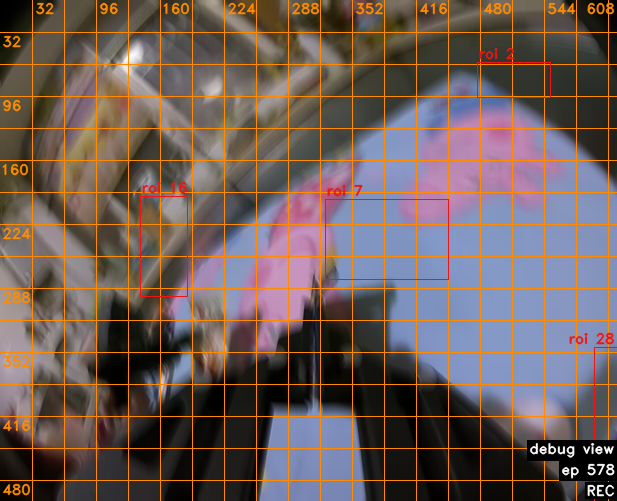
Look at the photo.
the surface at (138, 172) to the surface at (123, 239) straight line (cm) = 56
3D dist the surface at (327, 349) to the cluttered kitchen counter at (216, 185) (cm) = 80
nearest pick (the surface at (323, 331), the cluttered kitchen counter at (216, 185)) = surface at (323, 331)
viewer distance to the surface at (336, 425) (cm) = 14
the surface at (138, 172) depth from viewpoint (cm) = 123
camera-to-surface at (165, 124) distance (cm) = 110
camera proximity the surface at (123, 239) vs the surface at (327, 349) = surface at (327, 349)
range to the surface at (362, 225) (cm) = 25
